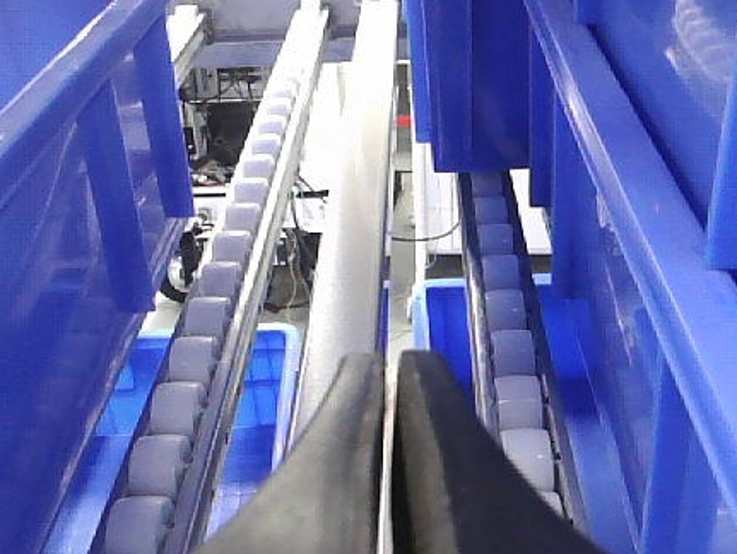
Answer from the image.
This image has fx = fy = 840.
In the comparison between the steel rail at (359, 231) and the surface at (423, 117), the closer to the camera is the steel rail at (359, 231).
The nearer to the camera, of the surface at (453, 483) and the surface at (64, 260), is the surface at (453, 483).
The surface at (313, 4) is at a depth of 0.947 meters.
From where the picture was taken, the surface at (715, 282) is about 0.205 meters away.
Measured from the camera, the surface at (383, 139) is 0.603 meters away.
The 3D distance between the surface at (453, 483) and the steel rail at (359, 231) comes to 0.421 meters.
